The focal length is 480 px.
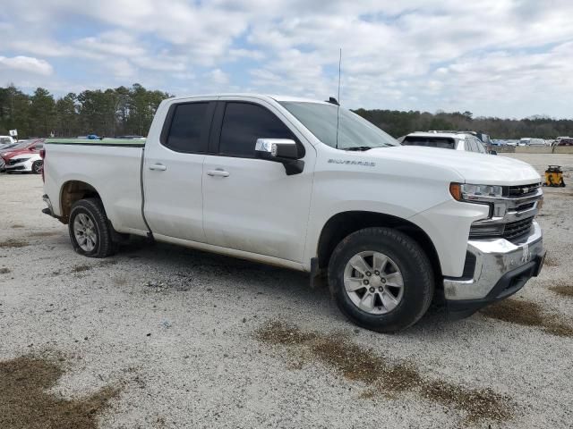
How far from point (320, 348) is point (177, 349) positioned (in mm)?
1067

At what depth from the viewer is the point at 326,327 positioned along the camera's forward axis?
158 inches

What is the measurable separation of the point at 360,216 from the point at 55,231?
234 inches

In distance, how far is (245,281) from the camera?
5.23 meters

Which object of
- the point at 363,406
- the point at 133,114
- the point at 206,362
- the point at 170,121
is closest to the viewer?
the point at 363,406

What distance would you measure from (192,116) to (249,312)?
6.96 ft

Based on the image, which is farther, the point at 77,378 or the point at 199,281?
the point at 199,281

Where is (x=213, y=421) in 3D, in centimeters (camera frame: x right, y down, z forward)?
(-41, 117, 271)

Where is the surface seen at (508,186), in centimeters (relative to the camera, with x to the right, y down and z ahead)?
(159, -20, 345)

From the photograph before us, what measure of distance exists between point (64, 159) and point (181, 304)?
2.91m

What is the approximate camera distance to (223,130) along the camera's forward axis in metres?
4.72

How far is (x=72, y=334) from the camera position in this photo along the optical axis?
382cm

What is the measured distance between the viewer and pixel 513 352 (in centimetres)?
362

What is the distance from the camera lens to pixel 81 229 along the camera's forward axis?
623cm

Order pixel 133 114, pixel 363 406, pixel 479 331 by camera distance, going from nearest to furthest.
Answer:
pixel 363 406
pixel 479 331
pixel 133 114

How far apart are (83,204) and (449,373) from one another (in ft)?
15.4

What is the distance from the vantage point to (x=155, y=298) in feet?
15.3

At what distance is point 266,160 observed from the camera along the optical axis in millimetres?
4320

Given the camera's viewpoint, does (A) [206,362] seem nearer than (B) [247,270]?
Yes

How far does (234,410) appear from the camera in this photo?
2.82 metres

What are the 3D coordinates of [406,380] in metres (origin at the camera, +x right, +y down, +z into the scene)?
(0.80, 1.10, 3.18)

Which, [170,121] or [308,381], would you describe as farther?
[170,121]

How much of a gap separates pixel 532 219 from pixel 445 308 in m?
1.10
